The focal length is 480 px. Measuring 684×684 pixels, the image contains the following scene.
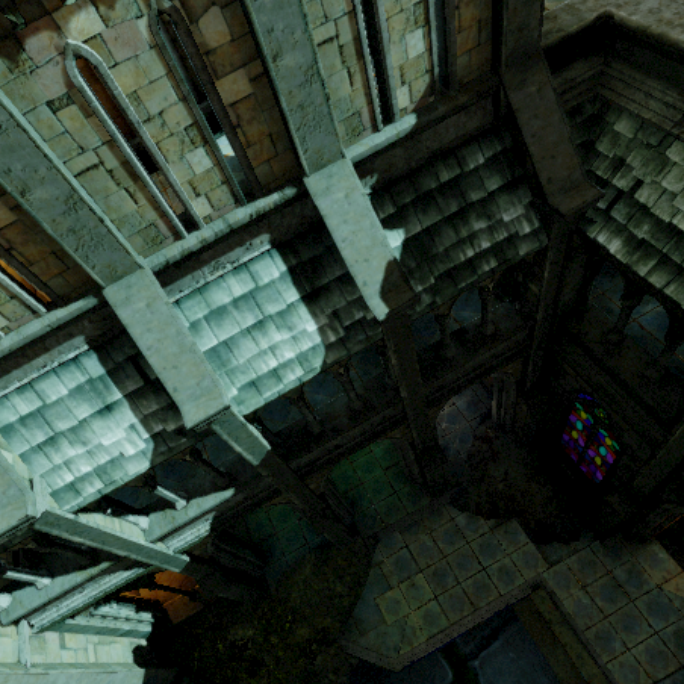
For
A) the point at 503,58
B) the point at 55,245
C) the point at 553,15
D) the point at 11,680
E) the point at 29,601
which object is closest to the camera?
the point at 55,245

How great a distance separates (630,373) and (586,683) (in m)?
8.35

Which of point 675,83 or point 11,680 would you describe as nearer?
point 675,83

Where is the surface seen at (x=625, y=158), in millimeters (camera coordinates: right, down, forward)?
(4380, -2812, 7781)

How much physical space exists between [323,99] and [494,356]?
6.75 m

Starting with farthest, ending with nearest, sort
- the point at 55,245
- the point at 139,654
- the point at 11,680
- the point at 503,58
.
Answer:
the point at 139,654 > the point at 11,680 > the point at 503,58 > the point at 55,245

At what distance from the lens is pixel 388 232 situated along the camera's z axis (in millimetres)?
7864

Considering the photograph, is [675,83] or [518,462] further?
[518,462]

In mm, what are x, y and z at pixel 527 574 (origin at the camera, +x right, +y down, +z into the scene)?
(5146, 6492, 13176)

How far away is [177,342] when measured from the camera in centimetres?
694

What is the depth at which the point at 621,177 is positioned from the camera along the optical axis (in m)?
7.81

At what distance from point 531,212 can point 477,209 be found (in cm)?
97

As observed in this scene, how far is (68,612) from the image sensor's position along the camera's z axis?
10.0 metres

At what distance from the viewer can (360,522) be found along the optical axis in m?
14.8

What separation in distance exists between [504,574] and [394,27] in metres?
13.2

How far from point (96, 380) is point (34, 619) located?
21.5 feet

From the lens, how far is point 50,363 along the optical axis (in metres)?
7.30

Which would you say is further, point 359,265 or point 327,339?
point 327,339

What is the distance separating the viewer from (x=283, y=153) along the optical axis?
681cm

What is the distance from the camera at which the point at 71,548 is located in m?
9.19

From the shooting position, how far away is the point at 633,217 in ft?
25.1

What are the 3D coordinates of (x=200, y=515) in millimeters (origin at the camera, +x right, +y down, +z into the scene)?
(-2970, 3650, 9866)

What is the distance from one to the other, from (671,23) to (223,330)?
25.1ft
